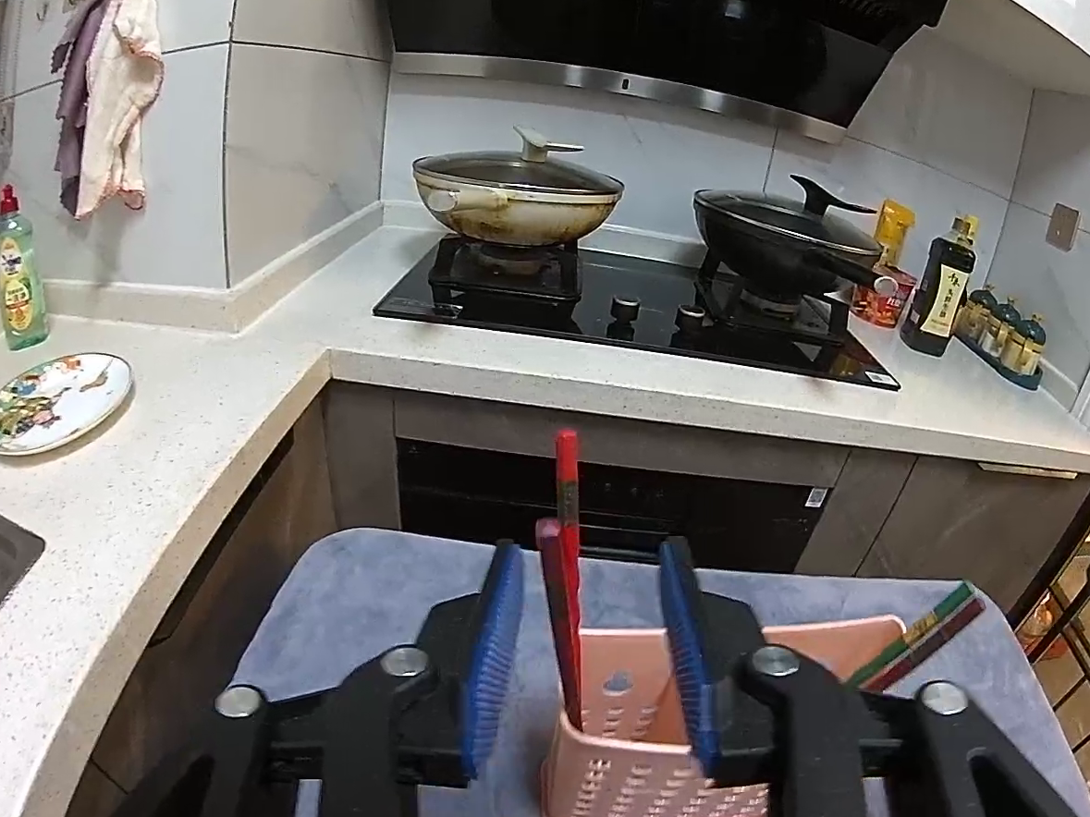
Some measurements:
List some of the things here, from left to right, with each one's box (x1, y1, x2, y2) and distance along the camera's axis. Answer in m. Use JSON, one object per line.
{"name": "black gas stove", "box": [374, 236, 900, 390], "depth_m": 0.895}
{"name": "beige cooking pot", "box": [413, 127, 624, 247], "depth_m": 0.700}
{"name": "red chopstick", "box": [555, 429, 582, 685], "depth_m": 0.222}
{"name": "black frying pan", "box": [694, 175, 882, 299], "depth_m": 0.760}
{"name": "red chopstick", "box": [858, 596, 985, 693], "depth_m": 0.197}
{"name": "dark sauce bottle", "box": [900, 215, 977, 356], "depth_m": 0.926}

